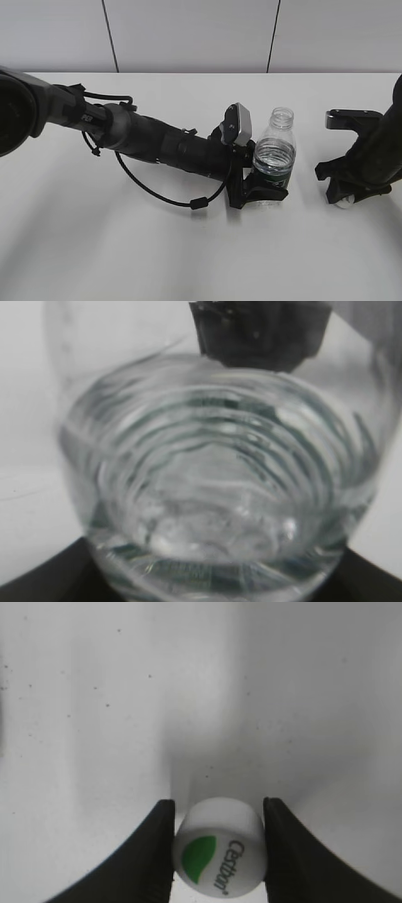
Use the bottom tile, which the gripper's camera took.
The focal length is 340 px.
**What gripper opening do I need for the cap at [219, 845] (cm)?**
2.8 centimeters.

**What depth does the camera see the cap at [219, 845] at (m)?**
0.103 meters.

